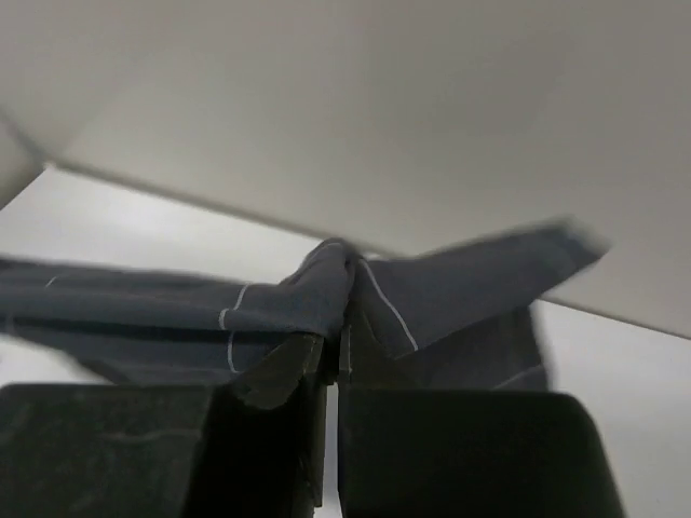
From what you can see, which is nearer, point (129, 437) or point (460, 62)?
point (129, 437)

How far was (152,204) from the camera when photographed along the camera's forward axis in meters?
0.659

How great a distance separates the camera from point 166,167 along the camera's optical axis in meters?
0.619

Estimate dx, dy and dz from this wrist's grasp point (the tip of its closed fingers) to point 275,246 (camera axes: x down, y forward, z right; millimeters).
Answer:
(-33, 467, -109)

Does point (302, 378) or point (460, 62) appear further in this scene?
point (460, 62)

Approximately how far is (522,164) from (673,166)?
127 millimetres

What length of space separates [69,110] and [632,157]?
69.1 cm

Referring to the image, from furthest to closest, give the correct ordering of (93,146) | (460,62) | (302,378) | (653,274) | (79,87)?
(93,146), (79,87), (653,274), (460,62), (302,378)

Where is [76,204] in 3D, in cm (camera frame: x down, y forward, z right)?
(-8.0, 65.5, -43.6)

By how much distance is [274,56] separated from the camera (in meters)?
0.412

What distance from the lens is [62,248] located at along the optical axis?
0.604 metres

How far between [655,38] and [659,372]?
0.399 meters

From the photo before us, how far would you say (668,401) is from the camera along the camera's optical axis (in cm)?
49.2

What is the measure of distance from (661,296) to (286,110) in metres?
0.495

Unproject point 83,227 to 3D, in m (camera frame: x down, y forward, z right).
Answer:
(-0.043, 0.628, -0.407)

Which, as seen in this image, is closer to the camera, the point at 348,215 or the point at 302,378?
the point at 302,378

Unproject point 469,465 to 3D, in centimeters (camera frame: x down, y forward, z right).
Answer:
(1.5, 3.0, 0.8)

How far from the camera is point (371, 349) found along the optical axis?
0.098 metres

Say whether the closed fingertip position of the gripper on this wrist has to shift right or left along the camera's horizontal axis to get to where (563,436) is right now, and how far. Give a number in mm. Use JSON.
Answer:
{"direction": "right", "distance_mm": 21}

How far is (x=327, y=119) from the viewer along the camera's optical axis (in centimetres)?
45.5

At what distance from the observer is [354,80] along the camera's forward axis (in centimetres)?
40.5

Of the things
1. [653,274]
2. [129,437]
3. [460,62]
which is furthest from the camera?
[653,274]

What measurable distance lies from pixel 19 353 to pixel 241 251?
291mm

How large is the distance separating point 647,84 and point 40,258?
2.418 feet

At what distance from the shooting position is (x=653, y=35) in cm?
29.9

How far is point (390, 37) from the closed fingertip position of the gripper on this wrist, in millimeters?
298

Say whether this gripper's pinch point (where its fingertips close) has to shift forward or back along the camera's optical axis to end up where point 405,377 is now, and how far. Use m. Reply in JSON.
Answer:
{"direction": "back", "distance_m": 0.067}
